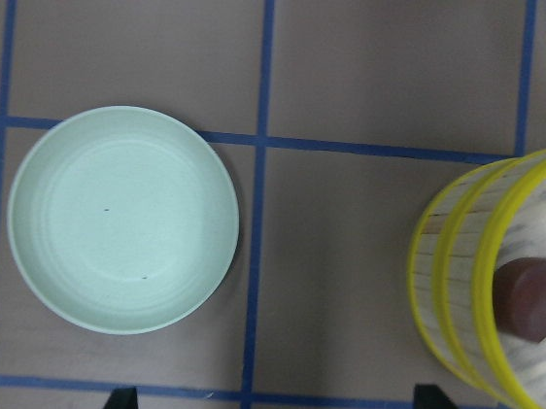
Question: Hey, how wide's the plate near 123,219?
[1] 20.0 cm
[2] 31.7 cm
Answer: 1

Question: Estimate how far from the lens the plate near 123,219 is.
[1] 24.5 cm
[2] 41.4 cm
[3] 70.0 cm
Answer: 2

